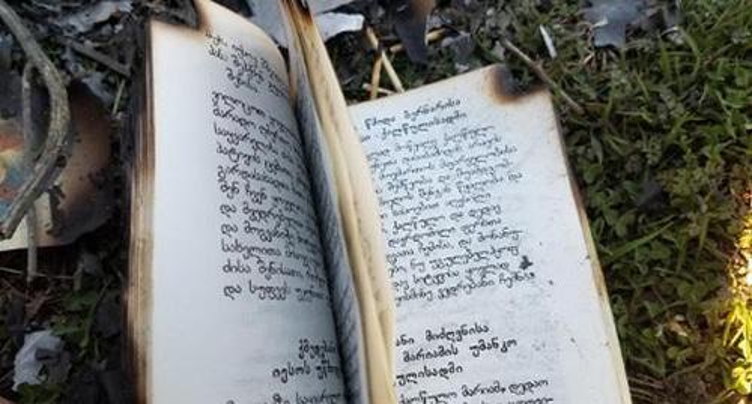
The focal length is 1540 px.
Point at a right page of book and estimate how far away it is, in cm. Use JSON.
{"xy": [489, 250], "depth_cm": 65.3}
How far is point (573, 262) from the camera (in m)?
0.639
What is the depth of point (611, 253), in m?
0.674
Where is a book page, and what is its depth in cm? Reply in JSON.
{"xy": [331, 229], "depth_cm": 54.8}
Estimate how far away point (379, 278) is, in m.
0.496
